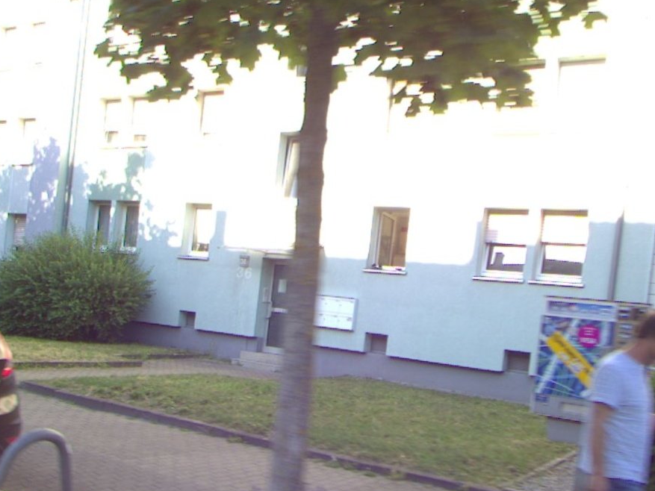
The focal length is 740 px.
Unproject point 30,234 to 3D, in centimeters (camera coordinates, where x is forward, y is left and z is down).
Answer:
(2152, 851, -25)

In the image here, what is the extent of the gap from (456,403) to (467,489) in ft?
20.5

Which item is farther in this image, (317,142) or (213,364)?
(213,364)

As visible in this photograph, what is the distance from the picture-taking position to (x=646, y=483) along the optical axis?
3637mm

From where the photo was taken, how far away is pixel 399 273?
1537 centimetres

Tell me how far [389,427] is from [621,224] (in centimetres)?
657

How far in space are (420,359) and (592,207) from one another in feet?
14.2

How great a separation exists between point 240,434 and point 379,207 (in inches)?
339

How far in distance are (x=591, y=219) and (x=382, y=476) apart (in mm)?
8198

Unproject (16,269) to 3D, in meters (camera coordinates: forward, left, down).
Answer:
(18.39, 7.69, 0.60)

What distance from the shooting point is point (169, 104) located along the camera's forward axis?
3.40 metres

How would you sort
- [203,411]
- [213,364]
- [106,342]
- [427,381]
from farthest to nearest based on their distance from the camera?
[106,342]
[213,364]
[427,381]
[203,411]

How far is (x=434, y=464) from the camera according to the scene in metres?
7.13

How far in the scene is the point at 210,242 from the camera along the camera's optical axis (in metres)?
18.3

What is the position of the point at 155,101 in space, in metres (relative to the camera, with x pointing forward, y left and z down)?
(3.36, 0.75, -0.60)

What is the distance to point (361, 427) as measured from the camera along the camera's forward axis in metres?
8.59

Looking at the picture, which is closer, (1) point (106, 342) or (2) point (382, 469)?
(2) point (382, 469)

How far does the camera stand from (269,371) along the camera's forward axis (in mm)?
16526

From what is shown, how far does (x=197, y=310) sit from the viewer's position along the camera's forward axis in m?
18.3

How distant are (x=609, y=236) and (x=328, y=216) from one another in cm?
1172

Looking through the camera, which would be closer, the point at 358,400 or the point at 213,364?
the point at 358,400

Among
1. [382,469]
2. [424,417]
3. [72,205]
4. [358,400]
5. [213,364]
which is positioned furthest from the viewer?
[72,205]

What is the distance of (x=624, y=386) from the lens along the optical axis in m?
3.65
